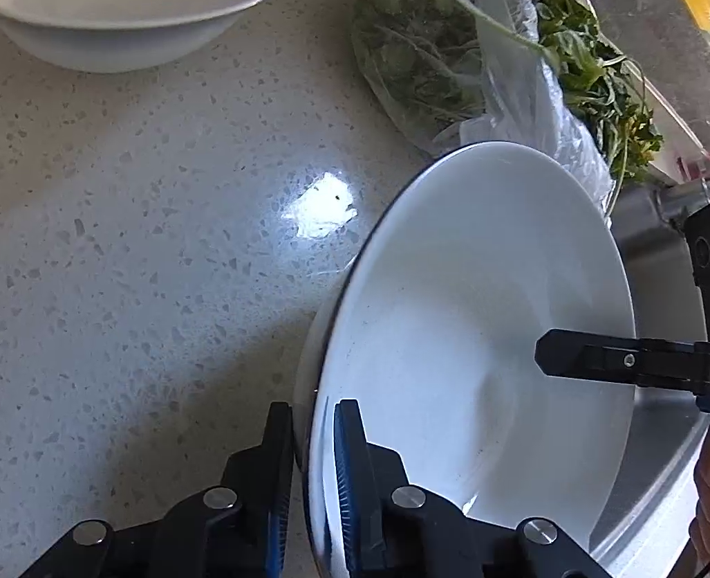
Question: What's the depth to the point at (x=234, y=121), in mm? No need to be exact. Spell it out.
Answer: one hundred sixty-two millimetres

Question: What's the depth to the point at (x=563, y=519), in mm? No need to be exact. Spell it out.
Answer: one hundred fifty millimetres

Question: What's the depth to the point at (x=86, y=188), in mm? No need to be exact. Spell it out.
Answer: one hundred twenty-five millimetres

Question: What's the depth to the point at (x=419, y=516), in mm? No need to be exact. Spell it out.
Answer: sixty-seven millimetres

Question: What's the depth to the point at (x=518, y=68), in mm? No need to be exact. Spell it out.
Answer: one hundred fifty-eight millimetres

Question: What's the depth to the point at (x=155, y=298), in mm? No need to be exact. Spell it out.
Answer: one hundred thirty-two millimetres

